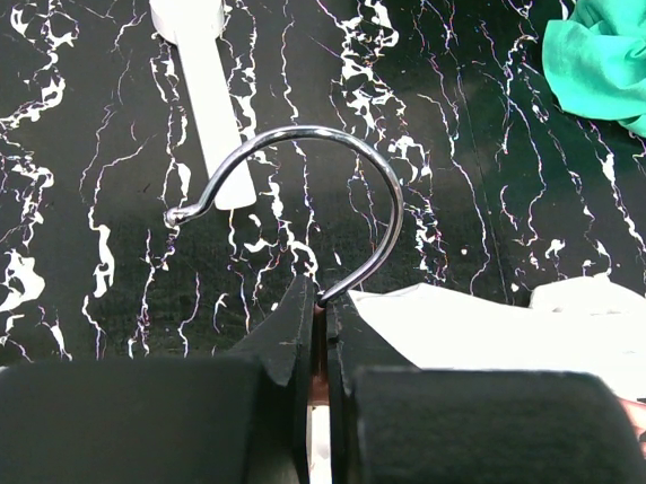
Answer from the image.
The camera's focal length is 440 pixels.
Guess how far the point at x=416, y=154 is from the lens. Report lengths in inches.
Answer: Depth: 14.5 inches.
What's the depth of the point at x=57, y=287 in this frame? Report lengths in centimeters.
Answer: Depth: 30.4 centimeters.
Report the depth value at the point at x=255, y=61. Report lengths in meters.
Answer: Estimated at 0.375 meters.
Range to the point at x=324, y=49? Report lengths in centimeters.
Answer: It's 38.7 centimeters away.
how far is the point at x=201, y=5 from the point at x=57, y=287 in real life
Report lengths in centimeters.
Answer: Roughly 24.0 centimeters.
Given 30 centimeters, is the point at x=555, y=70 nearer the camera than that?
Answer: no
